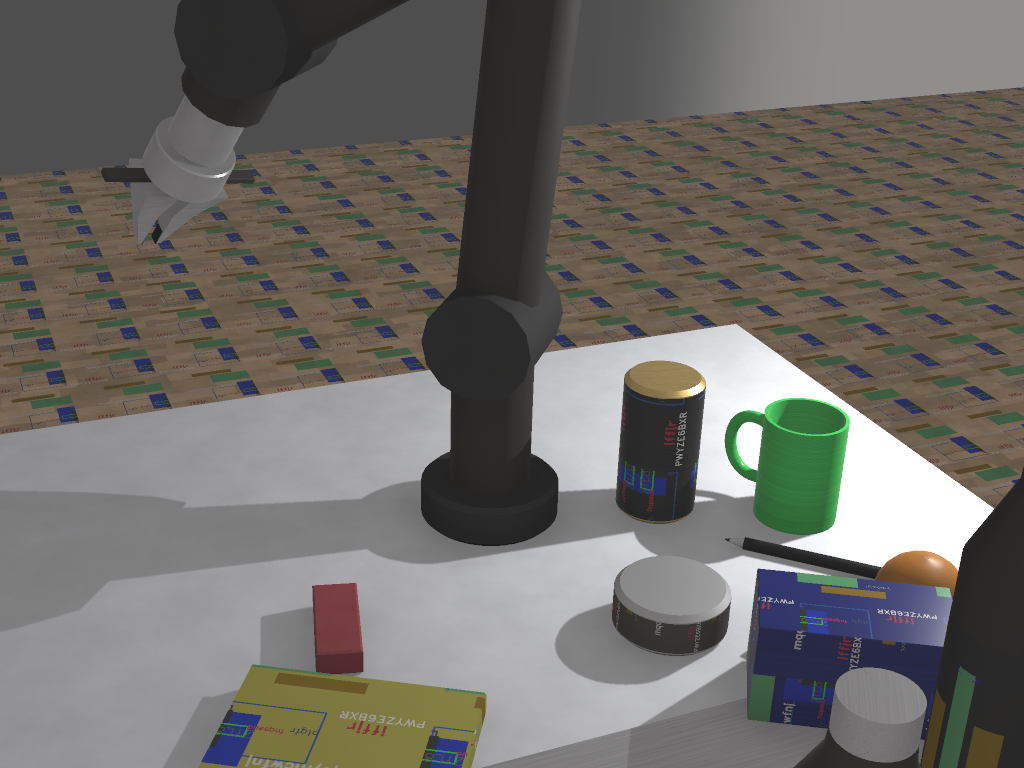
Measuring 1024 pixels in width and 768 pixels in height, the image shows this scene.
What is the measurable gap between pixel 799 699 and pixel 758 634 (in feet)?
0.187

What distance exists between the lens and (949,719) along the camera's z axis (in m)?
0.803

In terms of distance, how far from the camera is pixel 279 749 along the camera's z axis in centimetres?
87.9

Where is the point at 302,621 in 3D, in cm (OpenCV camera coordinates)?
(-15.3, 17.3, 102.8)

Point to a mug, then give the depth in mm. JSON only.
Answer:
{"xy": [795, 463], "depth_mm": 1131}

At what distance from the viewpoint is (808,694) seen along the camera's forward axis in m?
0.923

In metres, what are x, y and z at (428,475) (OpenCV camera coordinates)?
(-0.068, 0.075, 1.157)

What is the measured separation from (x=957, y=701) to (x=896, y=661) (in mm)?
108

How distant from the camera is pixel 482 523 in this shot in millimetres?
1114

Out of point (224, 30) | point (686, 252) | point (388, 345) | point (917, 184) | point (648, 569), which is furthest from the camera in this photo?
point (917, 184)

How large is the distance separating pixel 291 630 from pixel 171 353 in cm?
269.9

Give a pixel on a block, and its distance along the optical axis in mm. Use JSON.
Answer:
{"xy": [337, 629], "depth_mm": 988}

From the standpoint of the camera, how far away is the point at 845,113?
5.991 m

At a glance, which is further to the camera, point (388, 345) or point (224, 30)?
point (388, 345)

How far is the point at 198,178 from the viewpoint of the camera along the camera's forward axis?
1.076m

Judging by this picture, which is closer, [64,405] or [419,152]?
[64,405]

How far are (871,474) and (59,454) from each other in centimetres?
71.8

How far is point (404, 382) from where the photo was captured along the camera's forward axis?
1394mm

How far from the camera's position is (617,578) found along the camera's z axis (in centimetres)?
103.2
